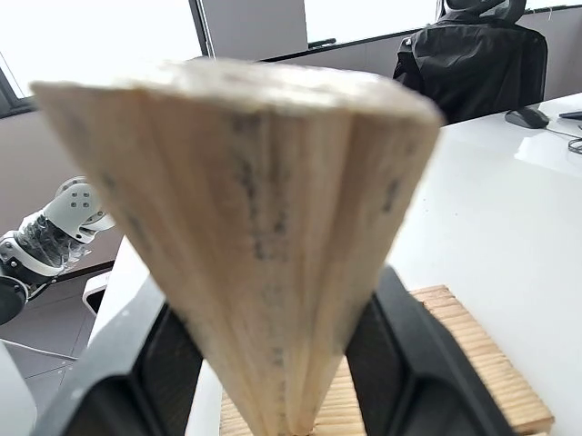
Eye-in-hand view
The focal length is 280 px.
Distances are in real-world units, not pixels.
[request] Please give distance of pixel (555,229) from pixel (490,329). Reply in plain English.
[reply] As the crow flies, pixel (555,229) to pixel (490,329) is 21.6 centimetres.
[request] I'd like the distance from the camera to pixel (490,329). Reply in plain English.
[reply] The scene depth at pixel (490,329) is 26.9 centimetres.
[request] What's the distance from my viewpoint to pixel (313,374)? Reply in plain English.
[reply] Pixel (313,374) appears at a camera distance of 7.9 centimetres.
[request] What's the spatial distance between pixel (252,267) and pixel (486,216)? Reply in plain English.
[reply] Going straight from pixel (252,267) to pixel (486,216) covers 48.0 centimetres.
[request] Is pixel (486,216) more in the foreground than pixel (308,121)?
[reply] No.
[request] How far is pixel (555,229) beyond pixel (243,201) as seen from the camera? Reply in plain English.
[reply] From the camera, pixel (555,229) is more distant than pixel (243,201) by 32.4 centimetres.
